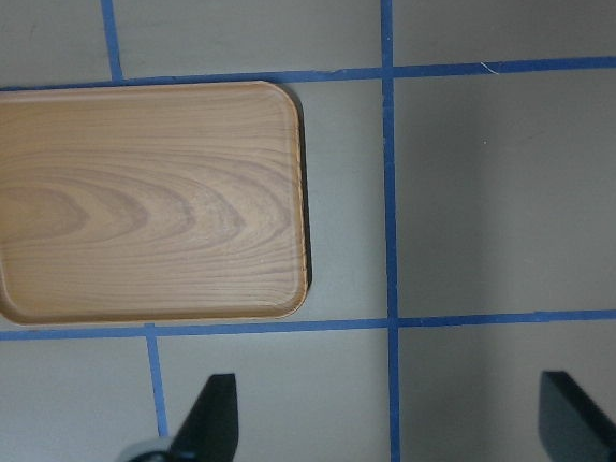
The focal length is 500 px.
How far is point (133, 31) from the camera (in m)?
0.440
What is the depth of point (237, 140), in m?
0.457
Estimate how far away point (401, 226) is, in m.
0.474
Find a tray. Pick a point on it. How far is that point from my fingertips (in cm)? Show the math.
Where the fingertips would meet: at (384, 384), depth ≈ 16.0 cm
Tray: at (154, 199), depth ≈ 47.0 cm
Ahead = object depth − fingertip depth = 47.0 − 16.0 = 31.0 cm
Right of the fingertips ≈ -19.4 cm
Down from the fingertips ≈ -6.4 cm
Straight-line distance = √(ahead² + right² + down²) = √(31.0² + (-19.4)² + (-6.4)²) = 37.1 cm
